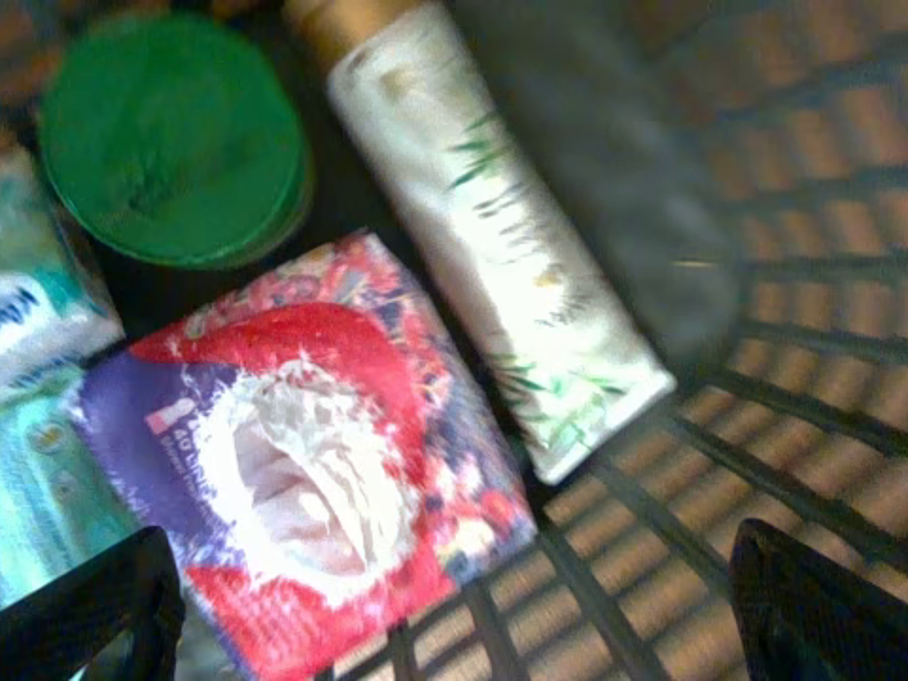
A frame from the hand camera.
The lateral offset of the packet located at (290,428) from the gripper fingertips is 2.1 inches to the left.
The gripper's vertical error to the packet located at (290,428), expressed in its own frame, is 1.6 inches down.
